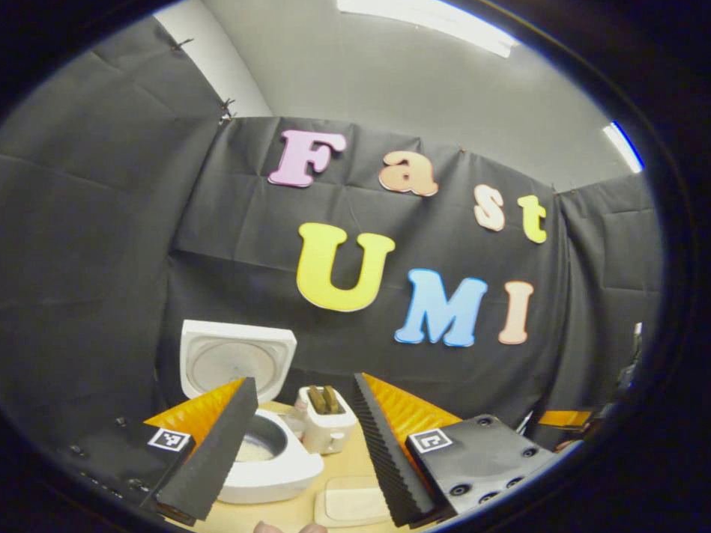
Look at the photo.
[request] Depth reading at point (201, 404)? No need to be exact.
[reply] ~9 centimetres
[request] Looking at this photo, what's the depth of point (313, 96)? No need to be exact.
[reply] ~210 centimetres
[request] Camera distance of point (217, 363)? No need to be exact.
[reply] ~44 centimetres
